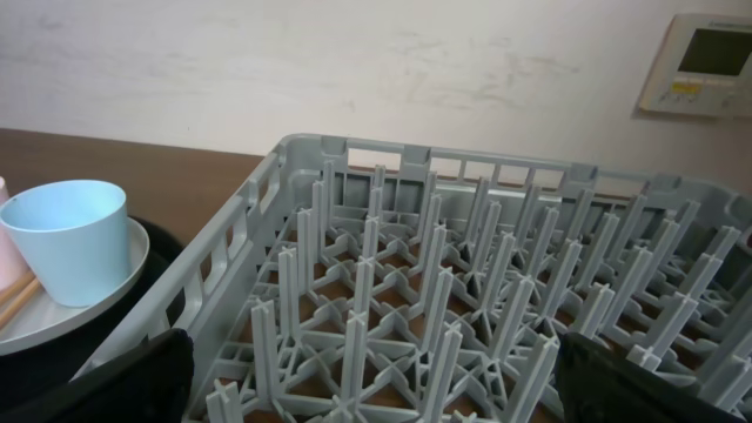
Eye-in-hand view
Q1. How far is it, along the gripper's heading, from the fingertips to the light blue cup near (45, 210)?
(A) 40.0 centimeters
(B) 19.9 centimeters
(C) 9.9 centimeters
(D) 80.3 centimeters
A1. (B) 19.9 centimeters

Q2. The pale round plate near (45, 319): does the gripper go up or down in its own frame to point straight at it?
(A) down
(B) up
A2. (A) down

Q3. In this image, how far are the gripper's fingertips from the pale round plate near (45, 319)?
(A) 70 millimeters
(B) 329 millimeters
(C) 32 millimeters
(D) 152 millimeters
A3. (B) 329 millimeters

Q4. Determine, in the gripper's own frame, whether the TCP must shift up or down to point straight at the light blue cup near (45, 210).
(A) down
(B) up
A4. (A) down

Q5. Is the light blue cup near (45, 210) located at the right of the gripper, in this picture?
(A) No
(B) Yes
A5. (A) No

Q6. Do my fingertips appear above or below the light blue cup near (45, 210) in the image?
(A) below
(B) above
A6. (A) below

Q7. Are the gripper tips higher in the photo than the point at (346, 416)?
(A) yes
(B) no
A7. (A) yes

